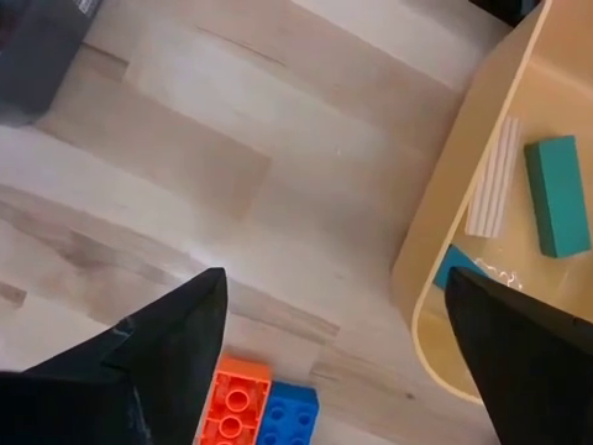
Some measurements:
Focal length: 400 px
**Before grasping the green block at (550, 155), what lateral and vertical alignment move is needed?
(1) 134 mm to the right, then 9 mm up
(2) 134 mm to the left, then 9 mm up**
(1)

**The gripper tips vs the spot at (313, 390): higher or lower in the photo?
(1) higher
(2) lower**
(1)

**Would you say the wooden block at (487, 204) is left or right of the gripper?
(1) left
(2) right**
(2)

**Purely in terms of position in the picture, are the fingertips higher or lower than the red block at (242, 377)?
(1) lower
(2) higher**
(2)

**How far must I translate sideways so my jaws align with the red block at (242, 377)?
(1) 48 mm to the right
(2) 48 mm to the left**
(2)

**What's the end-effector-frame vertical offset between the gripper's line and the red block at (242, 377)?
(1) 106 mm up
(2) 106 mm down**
(2)

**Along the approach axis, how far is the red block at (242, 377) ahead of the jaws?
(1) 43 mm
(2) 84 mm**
(2)

